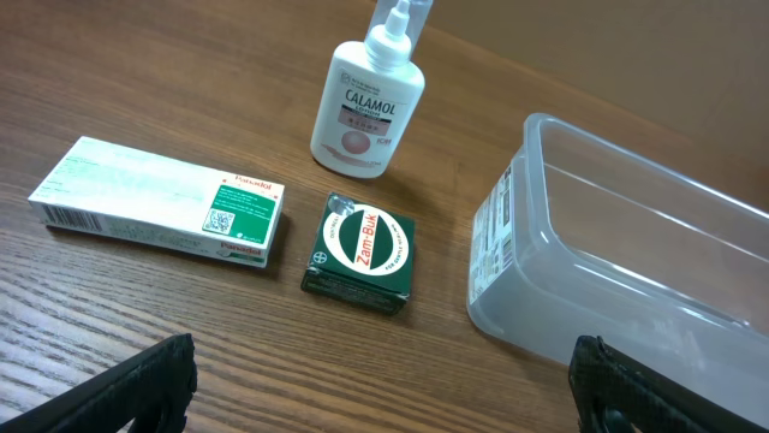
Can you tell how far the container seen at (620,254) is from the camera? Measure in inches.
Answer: Around 13.1in
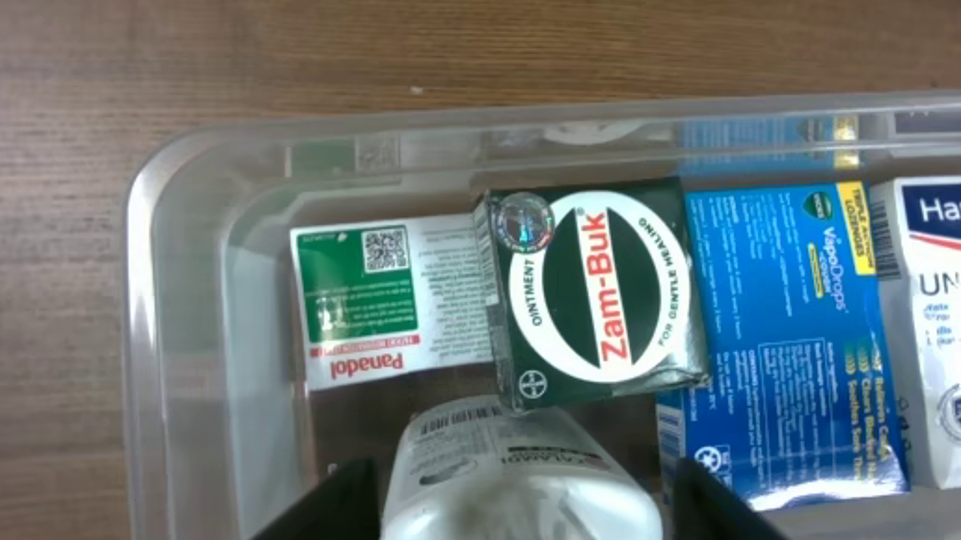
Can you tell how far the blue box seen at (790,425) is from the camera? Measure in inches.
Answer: Around 7.9in
